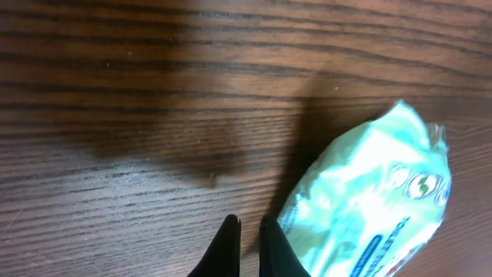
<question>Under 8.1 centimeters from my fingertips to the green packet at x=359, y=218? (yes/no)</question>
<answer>Yes.</answer>
